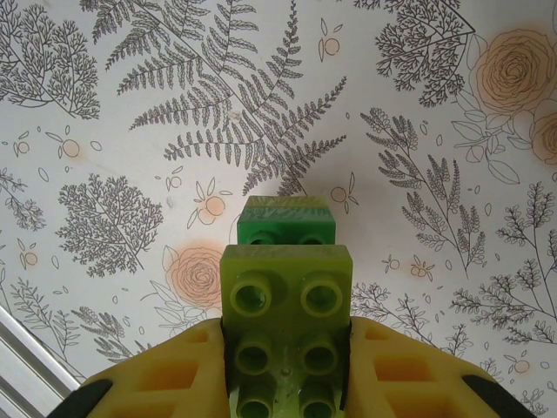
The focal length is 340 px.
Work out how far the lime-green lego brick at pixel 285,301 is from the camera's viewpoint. ~8.2 cm.
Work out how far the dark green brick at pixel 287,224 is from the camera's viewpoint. ~10.8 cm.
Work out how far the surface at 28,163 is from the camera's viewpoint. ~18.1 cm.
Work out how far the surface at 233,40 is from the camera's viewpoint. ~16.3 cm.
